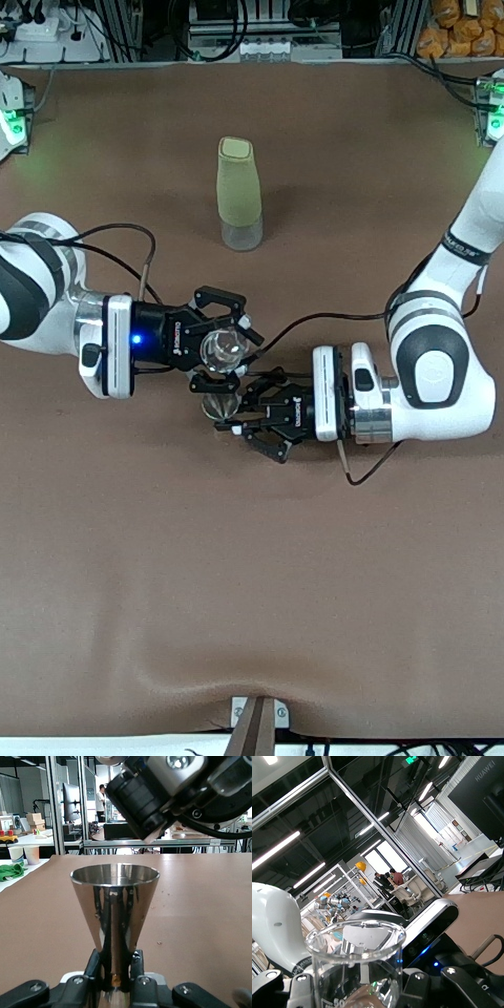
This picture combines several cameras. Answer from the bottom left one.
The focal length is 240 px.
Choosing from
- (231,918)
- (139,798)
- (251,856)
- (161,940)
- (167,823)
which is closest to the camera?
(139,798)

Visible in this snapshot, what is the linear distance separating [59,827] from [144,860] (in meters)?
0.47

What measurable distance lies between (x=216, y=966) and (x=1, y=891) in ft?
2.25

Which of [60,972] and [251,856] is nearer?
[60,972]

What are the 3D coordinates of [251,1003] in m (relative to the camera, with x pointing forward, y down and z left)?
(0.250, 0.129, -0.134)

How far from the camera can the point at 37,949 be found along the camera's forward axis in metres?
0.45

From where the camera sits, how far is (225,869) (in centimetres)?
95.3

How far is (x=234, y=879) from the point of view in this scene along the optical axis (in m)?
0.82

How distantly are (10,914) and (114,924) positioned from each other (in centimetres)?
56.3

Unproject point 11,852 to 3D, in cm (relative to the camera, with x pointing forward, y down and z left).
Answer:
(116.4, -14.2, 55.2)

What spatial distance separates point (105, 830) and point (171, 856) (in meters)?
0.80

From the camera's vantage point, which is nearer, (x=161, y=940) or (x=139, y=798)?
(x=139, y=798)

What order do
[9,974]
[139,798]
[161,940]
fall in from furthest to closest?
[161,940]
[9,974]
[139,798]

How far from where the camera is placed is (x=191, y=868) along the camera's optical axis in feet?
3.21

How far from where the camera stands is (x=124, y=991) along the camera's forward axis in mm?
138

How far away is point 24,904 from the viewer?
0.66 m

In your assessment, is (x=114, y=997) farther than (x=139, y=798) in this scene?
No

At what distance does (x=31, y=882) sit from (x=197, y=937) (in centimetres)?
62.8

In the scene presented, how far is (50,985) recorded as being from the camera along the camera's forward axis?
35.5 cm

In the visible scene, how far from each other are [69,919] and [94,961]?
43.7 centimetres

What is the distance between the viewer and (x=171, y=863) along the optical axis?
107.3 centimetres

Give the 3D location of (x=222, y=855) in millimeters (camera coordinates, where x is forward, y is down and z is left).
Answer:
(1205, -134, -493)

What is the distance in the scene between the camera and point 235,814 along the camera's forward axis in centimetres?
22.0
